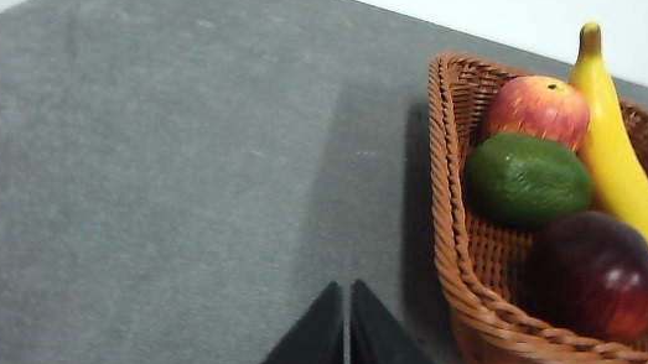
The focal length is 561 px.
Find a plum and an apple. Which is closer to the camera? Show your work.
Plum: at (598, 273), depth ≈ 26.0 cm
Apple: at (540, 109), depth ≈ 37.3 cm
Compare the depths: 26.0 < 37.3
Closer: plum
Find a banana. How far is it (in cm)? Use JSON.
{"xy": [624, 162], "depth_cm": 37.7}
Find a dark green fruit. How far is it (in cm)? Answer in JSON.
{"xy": [526, 177], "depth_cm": 32.7}
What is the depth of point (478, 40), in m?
0.707
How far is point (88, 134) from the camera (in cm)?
33.6
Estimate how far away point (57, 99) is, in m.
0.356
